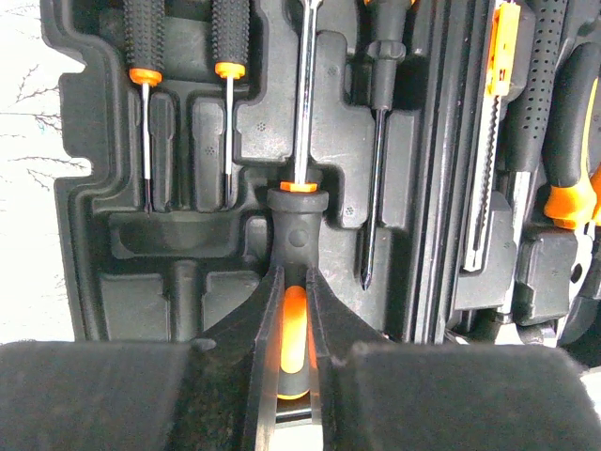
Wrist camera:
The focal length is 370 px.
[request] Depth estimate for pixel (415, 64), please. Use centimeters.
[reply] approximately 14.6 cm
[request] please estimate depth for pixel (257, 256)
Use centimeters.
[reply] approximately 14.6 cm
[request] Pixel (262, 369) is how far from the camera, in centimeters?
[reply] approximately 7.6 cm
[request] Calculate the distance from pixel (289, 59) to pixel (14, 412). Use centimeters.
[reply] approximately 12.9 cm
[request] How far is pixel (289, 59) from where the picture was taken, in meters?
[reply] approximately 0.132 m
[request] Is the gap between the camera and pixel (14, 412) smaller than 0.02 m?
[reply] no
